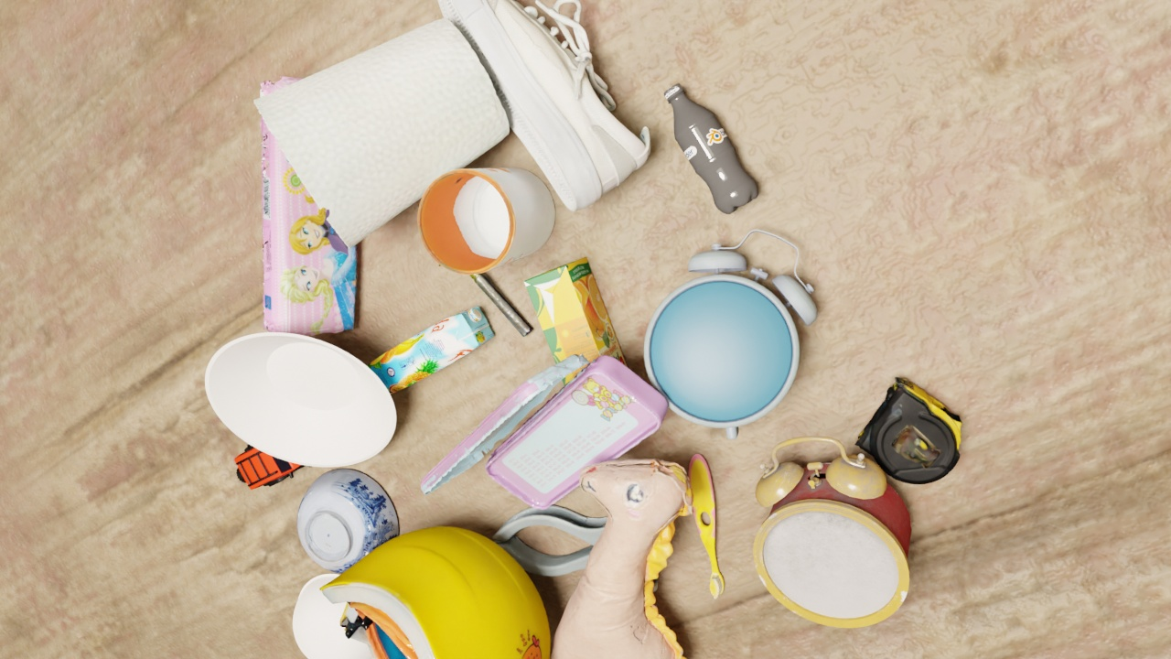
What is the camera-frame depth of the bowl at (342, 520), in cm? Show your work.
Edge pixels: (301, 545), (384, 490)
True span parallel to the image plane ≈ 10.2 cm
Span in the image = √((384 - 301)² + (545 - 490)²) = 100 px
Focal length ≈ 840 px
Depth = focal length × true span / span in the image = 840 × 10.2 / 100 = 85.7 cm
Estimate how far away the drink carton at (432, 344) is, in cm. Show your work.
Edge pixels: (380, 379), (487, 318)
True span parallel to the image plane ≈ 11.4 cm
Span in the image = √((487 - 380)² + (379 - 318)²) = 123 px
Depth = focal length × true span / span in the image = 840 × 11.4 / 123 = 77.9 cm
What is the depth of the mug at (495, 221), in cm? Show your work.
Edge pixels: (417, 218), (555, 218)
True span parallel to the image plane ≈ 11.5 cm
Span in the image = 555 - 417 = 138 px
Depth = focal length × true span / span in the image = 840 × 11.5 / 138 = 70.0 cm
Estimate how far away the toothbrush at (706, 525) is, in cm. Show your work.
Edge pixels: (698, 453), (715, 598)
True span parallel to the image plane ≈ 13.0 cm
Span in the image = √((715 - 698)² + (598 - 453)²) = 146 px
Depth = focal length × true span / span in the image = 840 × 13.0 / 146 = 74.8 cm
